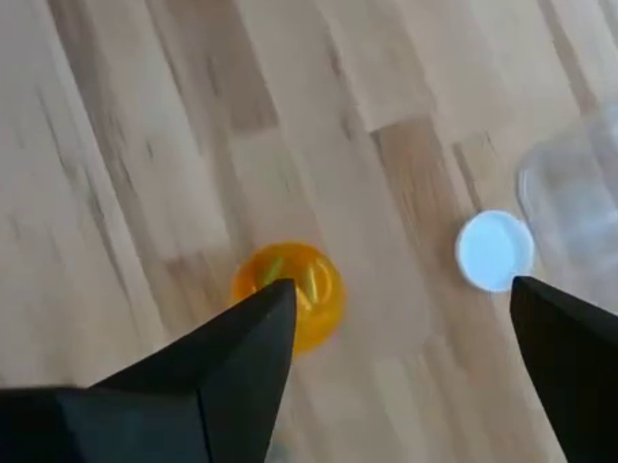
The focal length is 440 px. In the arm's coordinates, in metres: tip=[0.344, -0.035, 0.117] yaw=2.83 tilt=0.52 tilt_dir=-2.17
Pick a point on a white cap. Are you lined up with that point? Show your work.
White cap: at (496, 241)
Where the gripper would land: (351, 287)
Gap right in the picture ≈ 0.081 m
Gap up in the picture ≈ 0.026 m
Picture right, in the arm's axes = (cos(yaw), sin(yaw)) = (cos(2.83), sin(2.83)) = (-0.952, 0.307)
Picture up, in the arm's axes = (-sin(yaw), cos(yaw)) = (-0.307, -0.952)
Move = gap right × picture right + gap up × picture up = 0.081 × (-0.952, 0.307) + 0.026 × (-0.307, -0.952) = (-0.085, 0.000) m
Goal = tip + move = (0.344, -0.035) + (-0.085, 0.000) = (0.259, -0.035) m
Distance to move = √((-0.085)² + 0.000²) = 0.085 m
Lined up (within 0.02 m)? 0.085 ≥ 0.02, so no
